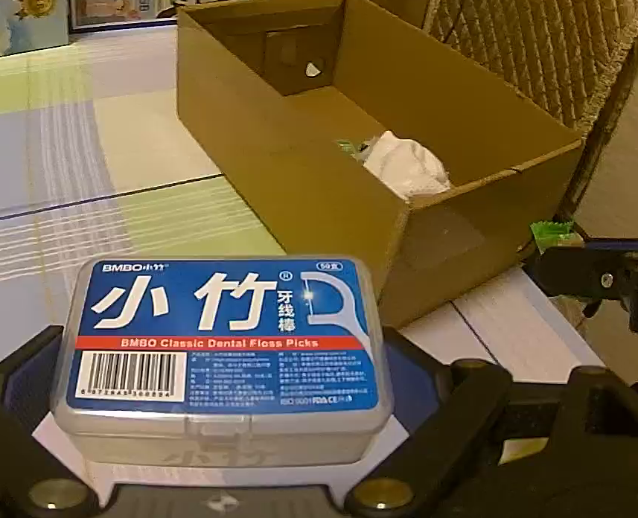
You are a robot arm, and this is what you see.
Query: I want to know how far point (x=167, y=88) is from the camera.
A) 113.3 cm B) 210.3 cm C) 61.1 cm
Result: C
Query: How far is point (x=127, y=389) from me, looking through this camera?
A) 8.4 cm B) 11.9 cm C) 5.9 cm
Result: B
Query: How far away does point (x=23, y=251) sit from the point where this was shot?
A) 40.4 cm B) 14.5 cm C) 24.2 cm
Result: A
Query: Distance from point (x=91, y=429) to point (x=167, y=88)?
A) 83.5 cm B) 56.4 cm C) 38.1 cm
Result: B
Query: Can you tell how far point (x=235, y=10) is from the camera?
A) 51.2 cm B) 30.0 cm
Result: A
